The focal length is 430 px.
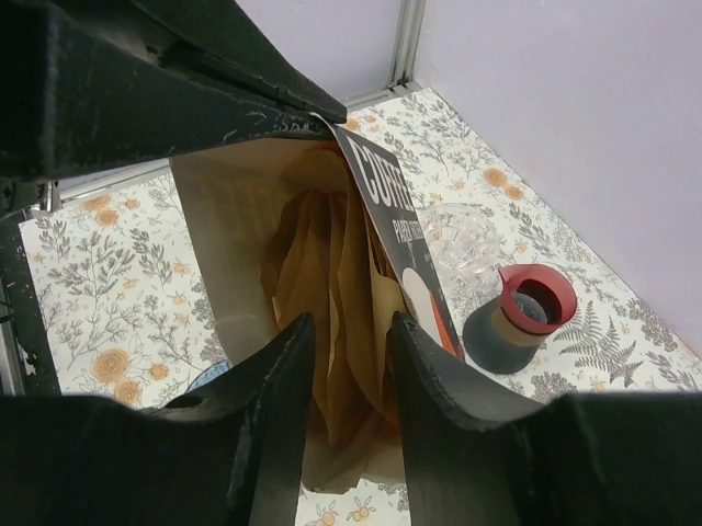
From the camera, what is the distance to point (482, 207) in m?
0.661

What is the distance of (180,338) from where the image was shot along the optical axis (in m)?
0.515

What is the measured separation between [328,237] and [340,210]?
12mm

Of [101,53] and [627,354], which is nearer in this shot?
[101,53]

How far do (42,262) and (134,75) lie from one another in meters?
0.608

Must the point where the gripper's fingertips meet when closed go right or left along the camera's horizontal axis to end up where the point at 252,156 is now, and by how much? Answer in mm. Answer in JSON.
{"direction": "left", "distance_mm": 38}

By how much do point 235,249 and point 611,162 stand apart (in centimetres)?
55.8

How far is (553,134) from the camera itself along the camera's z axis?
614 mm

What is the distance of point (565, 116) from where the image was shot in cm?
58.4

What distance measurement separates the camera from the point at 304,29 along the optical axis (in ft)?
2.216

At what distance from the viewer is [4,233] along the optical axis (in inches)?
22.91

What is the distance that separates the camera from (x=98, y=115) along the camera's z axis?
0.067 metres

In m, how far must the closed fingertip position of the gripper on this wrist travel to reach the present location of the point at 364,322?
0.009

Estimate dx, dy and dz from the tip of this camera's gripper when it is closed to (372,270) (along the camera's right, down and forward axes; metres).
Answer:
(0.008, -0.019, 0.002)

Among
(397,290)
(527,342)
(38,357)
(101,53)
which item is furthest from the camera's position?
(38,357)

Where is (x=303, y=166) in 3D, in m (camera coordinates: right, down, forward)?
(-0.021, -0.042, 0.176)

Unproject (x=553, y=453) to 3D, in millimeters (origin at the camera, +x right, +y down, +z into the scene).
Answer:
(17, 16, 36)

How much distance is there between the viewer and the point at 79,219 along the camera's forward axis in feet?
1.943

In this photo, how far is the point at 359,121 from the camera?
2.436 feet

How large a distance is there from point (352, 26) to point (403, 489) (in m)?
0.694

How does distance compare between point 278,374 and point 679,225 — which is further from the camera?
point 679,225

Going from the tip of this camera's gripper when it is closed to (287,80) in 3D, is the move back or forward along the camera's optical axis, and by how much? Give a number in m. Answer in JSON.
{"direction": "back", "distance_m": 0.028}

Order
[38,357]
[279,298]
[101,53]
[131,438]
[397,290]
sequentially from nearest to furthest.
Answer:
[131,438], [101,53], [397,290], [279,298], [38,357]

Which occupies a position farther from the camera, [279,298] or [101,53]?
[279,298]

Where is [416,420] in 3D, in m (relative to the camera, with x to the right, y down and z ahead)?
(0.013, 0.033, 0.093)

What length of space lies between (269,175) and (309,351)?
0.081 m

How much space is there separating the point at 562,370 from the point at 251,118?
21.04 inches
